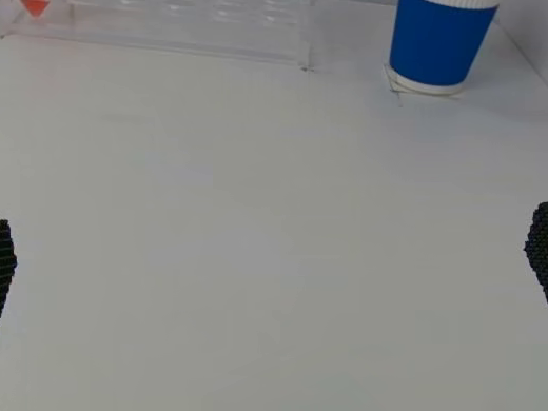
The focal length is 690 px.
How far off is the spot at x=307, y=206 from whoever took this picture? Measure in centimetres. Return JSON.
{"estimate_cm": 38.2}
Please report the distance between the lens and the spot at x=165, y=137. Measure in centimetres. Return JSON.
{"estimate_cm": 42.0}
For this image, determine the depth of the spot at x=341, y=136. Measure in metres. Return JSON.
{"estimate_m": 0.453}
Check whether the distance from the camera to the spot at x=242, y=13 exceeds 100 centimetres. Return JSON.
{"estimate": false}
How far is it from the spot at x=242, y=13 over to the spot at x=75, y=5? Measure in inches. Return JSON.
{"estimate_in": 5.3}
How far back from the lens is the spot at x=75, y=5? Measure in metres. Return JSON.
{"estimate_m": 0.529}
